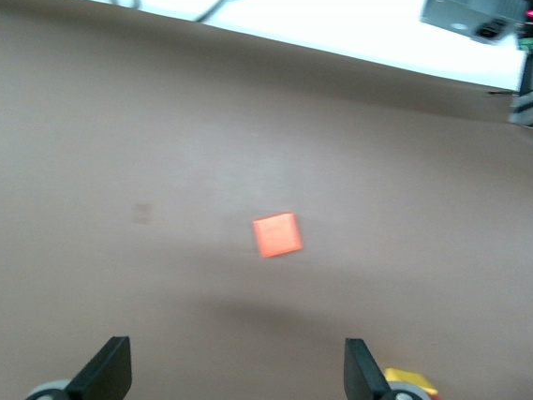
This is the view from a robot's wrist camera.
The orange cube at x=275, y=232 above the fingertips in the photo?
Yes.

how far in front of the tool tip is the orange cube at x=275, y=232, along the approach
11.9 inches or so.

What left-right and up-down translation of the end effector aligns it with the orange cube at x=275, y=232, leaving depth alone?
Adjust 1.1 inches right and 0.2 inches up.

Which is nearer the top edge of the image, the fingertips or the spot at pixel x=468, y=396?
The fingertips are nearer the top of the image than the spot at pixel x=468, y=396.

